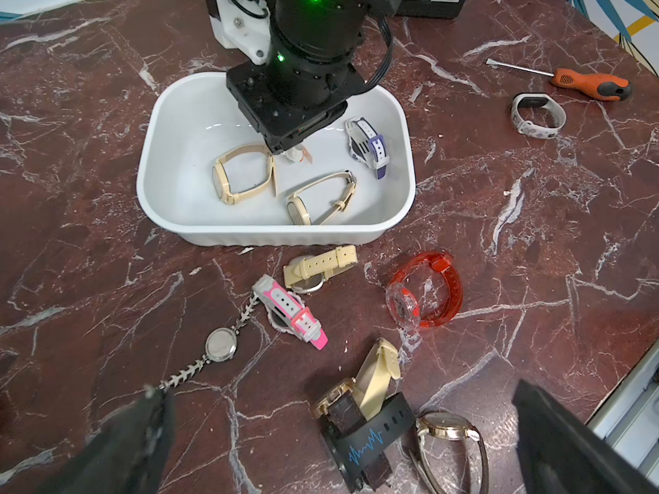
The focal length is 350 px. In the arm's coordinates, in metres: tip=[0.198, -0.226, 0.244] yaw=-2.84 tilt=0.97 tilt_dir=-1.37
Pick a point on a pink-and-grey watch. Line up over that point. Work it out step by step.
Pink-and-grey watch: pixel (293, 310)
Spot straight below the gripper: (303, 404)
Gap right in the picture ≈ -0.014 m
Gap up in the picture ≈ 0.066 m
Picture right, in the arm's axes = (cos(yaw), sin(yaw)) = (cos(-2.84), sin(-2.84)) = (-0.955, -0.297)
Picture up, in the arm's axes = (-sin(yaw), cos(yaw)) = (0.297, -0.955)
Move = gap right * picture right + gap up * picture up = -0.014 * (-0.955, -0.297) + 0.066 * (0.297, -0.955) = (0.033, -0.059) m
New position = tip + move = (0.198, -0.226) + (0.033, -0.059) = (0.231, -0.285) m
Distance to move = sqrt(0.033^2 + (-0.059)^2) = 0.068 m
Lined up before moving (within 0.02 m)? 0.068 >= 0.02, so no
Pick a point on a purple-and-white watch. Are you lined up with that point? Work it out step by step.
Purple-and-white watch: pixel (366, 145)
Spot straight below the gripper: (303, 404)
Gap right in the picture ≈ 0.056 m
Gap up in the picture ≈ 0.238 m
Picture right, in the arm's axes = (cos(yaw), sin(yaw)) = (cos(-2.84), sin(-2.84)) = (-0.955, -0.297)
Picture up, in the arm's axes = (-sin(yaw), cos(yaw)) = (0.297, -0.955)
Move = gap right * picture right + gap up * picture up = 0.056 * (-0.955, -0.297) + 0.238 * (0.297, -0.955) = (0.017, -0.244) m
New position = tip + move = (0.198, -0.226) + (0.017, -0.244) = (0.215, -0.470) m
Distance to move = sqrt(0.017^2 + (-0.244)^2) = 0.245 m
Lined up (within 0.02 m)? 0.245 >= 0.02, so no
